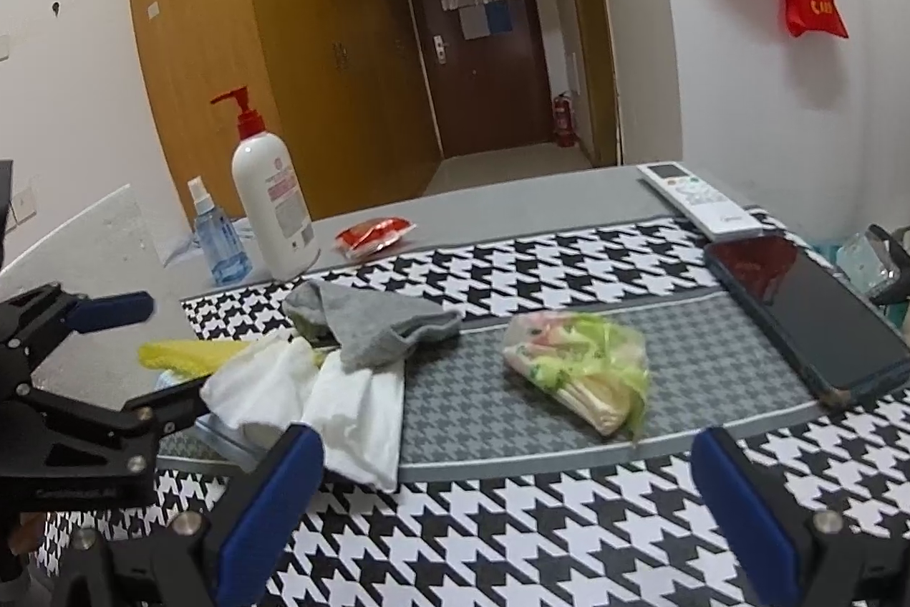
Question: Thinking about the phone, would the remote need to go farther away from the camera or closer to the camera to end up in the same spot?
Answer: Closer.

Question: hey, quick one: which side does the phone need to scoot toward to be centred horizontally in the picture?
Answer: Left.

Question: The remote won't move. To reach it, does the white cloth at 319,395 go up or down in the image?
Answer: Up.

Question: which direction does the phone need to be dragged to reach the green plastic packet, right or left?
Answer: Left.

Question: For the remote to reach the green plastic packet, which vertical direction in the image does it need to move?
Answer: Down.

